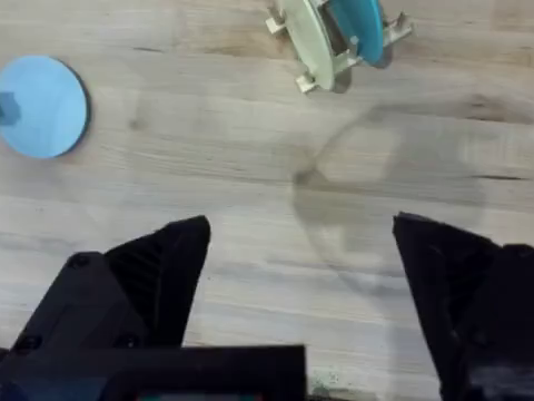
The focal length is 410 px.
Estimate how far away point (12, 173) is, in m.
0.484
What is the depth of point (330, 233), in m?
0.456
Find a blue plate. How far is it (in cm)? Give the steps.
Position in the image: (38, 99)
Edges: (27, 56), (52, 156)
Size in the image = √((52 - 27)² + (156 - 56)²) = 103 px
Actual size ≈ 11.5 cm
Distance = focal length · actual size / size in the image = 410 · 11.5 / 103 = 45.8 cm
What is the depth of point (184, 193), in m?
0.467
